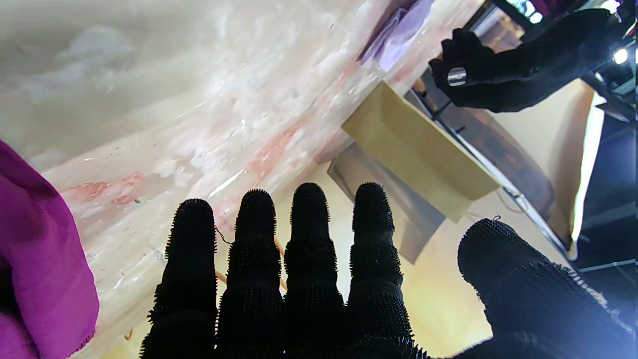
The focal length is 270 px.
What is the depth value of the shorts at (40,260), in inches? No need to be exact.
~4 in
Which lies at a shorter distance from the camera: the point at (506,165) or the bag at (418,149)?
The bag at (418,149)
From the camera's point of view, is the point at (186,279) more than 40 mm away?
Yep
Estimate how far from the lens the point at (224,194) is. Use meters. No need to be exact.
~0.30 m
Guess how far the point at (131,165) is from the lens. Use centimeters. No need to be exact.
~15 cm
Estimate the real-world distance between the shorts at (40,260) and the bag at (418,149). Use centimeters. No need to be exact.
~48 cm
